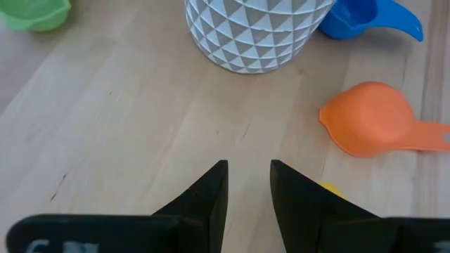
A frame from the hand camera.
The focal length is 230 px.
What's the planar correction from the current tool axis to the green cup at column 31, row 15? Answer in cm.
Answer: 18.3 left and 8.2 up
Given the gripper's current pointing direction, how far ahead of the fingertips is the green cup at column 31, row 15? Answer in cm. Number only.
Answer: 12.4
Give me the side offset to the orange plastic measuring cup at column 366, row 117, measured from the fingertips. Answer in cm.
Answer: 11.1 right
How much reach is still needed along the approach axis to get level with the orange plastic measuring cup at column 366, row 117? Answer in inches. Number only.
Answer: 3.7
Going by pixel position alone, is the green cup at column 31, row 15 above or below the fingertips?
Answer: above
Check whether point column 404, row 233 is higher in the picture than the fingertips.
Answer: no
